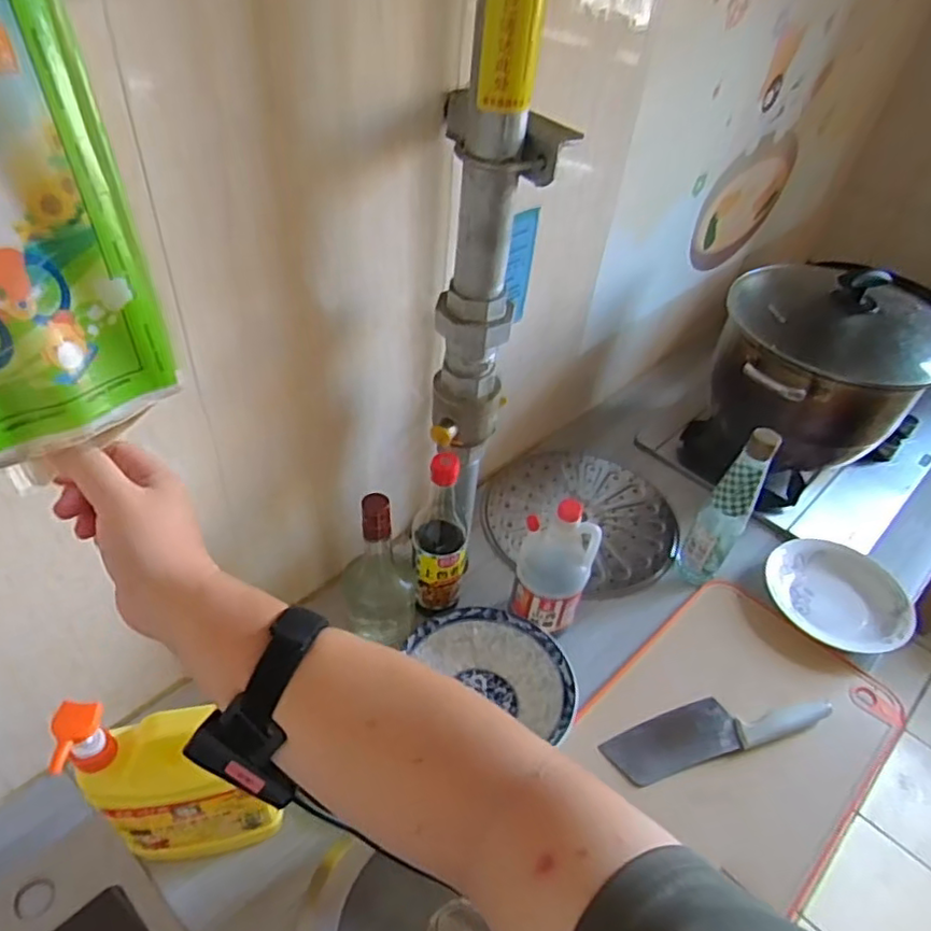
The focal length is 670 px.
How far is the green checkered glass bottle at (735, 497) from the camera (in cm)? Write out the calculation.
Edges: (777, 433), (685, 579)
True span across the view ≈ 23.0 cm
Span in pixels = √((777 − 685)² + (579 − 433)²) = 173 px
Depth = focal length × true span ÷ span in pixels = 670 × 23.0 ÷ 173 = 89.1 cm
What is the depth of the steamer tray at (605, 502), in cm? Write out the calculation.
Edges: (480, 524), (679, 524)
True span across the view ≈ 30.6 cm
Span in pixels = 679 − 480 = 199 px
Depth = focal length × true span ÷ span in pixels = 670 × 30.6 ÷ 199 = 103.0 cm
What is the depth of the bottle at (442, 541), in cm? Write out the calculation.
Edges: (438, 449), (438, 614)
True span across the view ≈ 19.8 cm
Span in pixels = 614 − 449 = 165 px
Depth = focal length × true span ÷ span in pixels = 670 × 19.8 ÷ 165 = 80.4 cm
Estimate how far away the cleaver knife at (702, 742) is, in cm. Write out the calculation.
Edges: (621, 775), (831, 704)
True span across the view ≈ 27.1 cm
Span in pixels = √((831 − 621)² + (775 − 704)²) = 222 px
Depth = focal length × true span ÷ span in pixels = 670 × 27.1 ÷ 222 = 81.8 cm
